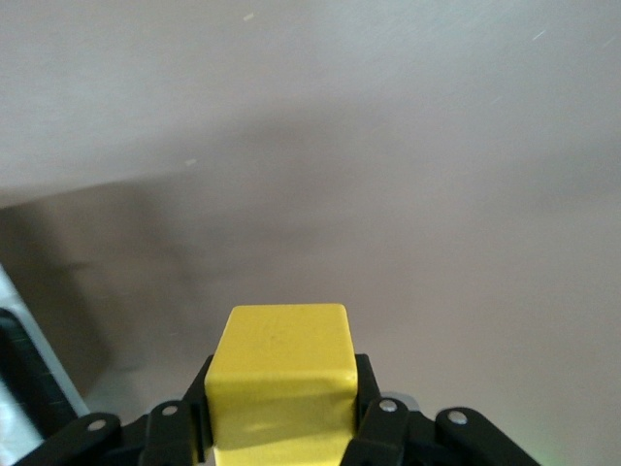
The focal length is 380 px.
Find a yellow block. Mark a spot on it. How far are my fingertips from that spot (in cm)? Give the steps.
Where the fingertips would meet: at (288, 371), depth ≈ 16.4 cm
Yellow block: at (281, 381), depth ≈ 12.4 cm
Forward = object depth - fingertip depth = 12.4 - 16.4 = -4.0 cm
Right of the fingertips ≈ 0.1 cm
Down from the fingertips ≈ -1.1 cm
Straight-line distance = √(forward² + right² + down²) = √((-4.0)² + 0.1² + (-1.1)²) = 4.1 cm
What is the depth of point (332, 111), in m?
0.359
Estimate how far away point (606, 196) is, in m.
0.365
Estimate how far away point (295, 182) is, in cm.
39.1
